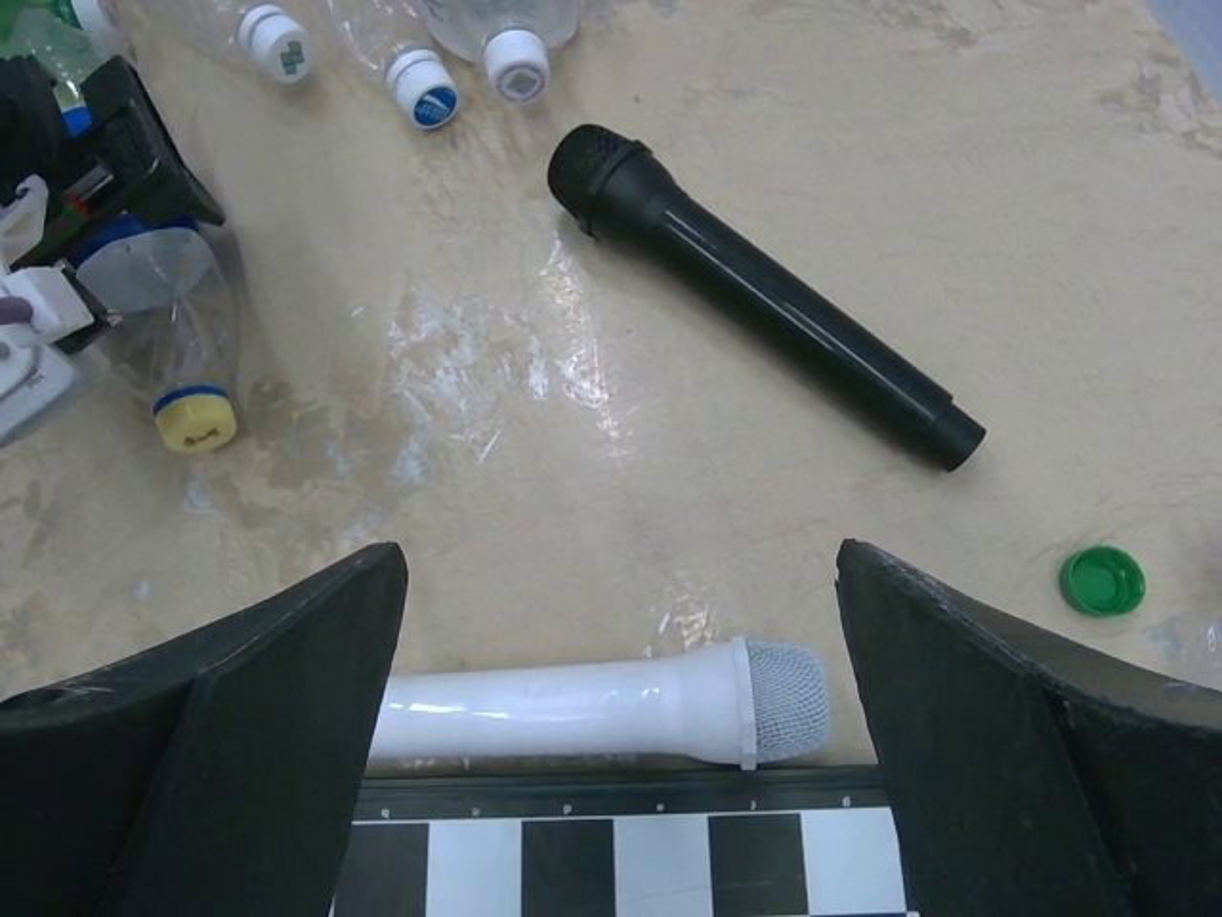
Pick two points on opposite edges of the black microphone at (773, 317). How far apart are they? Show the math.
Physical size ≈ 23.3 cm
Edges: (560, 144), (957, 467)
Apparent size = √((957 - 560)² + (467 - 144)²) = 512 px
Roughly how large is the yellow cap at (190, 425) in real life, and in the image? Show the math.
Physical size ≈ 3.1 cm
Edges: (163, 436), (232, 409)
Apparent size = √((232 - 163)² + (436 - 409)²) = 74 px
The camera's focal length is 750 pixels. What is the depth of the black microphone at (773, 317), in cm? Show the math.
Depth = focal length · physical size / apparent size = 750 · 23.3 / 512 = 34.1 cm
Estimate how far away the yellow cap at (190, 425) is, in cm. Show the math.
Depth = focal length · physical size / apparent size = 750 · 3.1 / 74 = 31.4 cm
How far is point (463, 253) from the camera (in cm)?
38.1
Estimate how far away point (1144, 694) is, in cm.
7.5
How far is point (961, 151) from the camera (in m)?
0.39
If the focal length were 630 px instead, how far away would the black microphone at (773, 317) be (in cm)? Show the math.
Depth = focal length · physical size / apparent size = 630 · 23.3 / 512 = 28.7 cm
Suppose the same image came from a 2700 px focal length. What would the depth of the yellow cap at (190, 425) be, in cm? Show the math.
Depth = focal length · physical size / apparent size = 2700 · 3.1 / 74 = 113.1 cm
